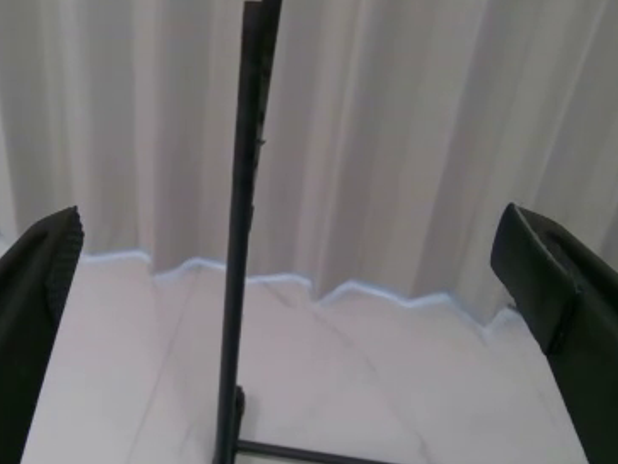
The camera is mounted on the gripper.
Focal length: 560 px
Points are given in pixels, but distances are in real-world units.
[request] how far between the spot at pixel column 43, row 12 and the spot at pixel column 240, row 308
No need to be exact.
[reply] 88 cm
[request] What is the true 3D distance from the spot at pixel column 525, row 410 to the spot at pixel column 129, row 50? No need to be exact.
[reply] 113 cm
[request] Need depth of the spot at pixel column 240, row 308 from the camera. No need to be exact.
[reply] 64 cm
